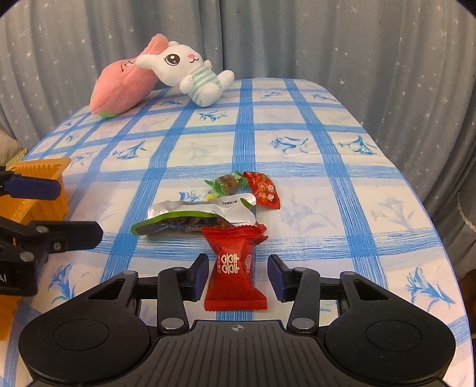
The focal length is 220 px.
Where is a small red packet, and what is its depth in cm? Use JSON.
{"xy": [265, 190], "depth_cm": 22.0}
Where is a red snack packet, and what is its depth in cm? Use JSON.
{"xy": [235, 268], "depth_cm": 14.9}
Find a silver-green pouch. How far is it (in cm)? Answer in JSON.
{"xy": [193, 217], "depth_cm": 18.8}
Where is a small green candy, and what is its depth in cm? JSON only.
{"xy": [226, 182], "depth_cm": 23.8}
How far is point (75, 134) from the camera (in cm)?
42.3
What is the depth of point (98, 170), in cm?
29.6
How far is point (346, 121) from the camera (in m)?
0.354
